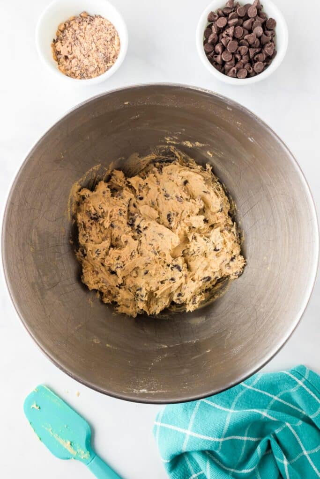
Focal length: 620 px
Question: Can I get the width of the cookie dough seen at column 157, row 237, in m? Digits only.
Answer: 0.14

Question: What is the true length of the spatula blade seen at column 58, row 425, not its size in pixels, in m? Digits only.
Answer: 0.08

